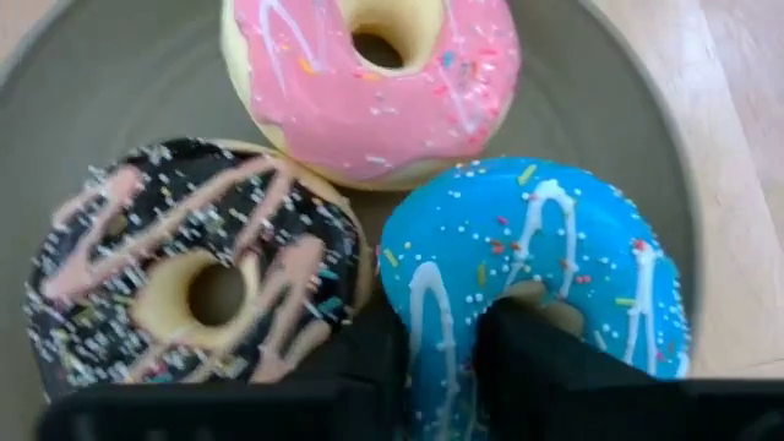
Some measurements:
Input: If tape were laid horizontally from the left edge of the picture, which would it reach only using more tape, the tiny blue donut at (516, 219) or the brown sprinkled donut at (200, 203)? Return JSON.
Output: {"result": "the tiny blue donut"}
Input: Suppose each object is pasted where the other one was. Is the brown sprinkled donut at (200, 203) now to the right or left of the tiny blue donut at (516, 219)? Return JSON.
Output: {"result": "right"}
